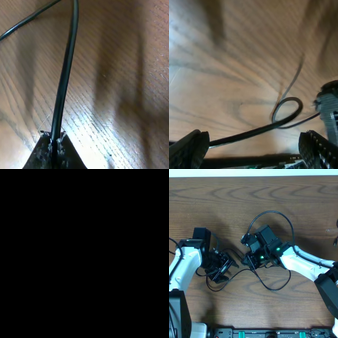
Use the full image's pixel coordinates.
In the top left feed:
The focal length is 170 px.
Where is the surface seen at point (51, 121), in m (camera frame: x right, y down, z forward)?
(-0.031, 0.035, 0.157)

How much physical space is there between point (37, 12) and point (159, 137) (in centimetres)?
15.7

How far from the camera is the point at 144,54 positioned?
5.20 inches

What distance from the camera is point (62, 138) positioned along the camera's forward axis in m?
0.084

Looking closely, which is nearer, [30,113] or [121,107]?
[121,107]

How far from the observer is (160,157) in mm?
122

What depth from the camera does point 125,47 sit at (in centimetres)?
13.8

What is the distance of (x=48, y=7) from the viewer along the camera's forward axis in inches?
6.75

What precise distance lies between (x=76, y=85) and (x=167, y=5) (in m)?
0.086

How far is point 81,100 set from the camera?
0.482 ft

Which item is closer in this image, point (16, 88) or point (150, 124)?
point (150, 124)

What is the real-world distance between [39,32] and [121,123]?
0.384 feet

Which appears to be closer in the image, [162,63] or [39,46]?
[162,63]

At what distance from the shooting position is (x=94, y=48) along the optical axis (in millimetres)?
147

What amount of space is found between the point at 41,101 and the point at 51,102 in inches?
0.50

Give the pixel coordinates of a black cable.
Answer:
(64, 72)

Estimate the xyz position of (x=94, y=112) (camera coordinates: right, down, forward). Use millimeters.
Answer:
(7, 23, 142)

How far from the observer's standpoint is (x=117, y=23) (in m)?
0.142
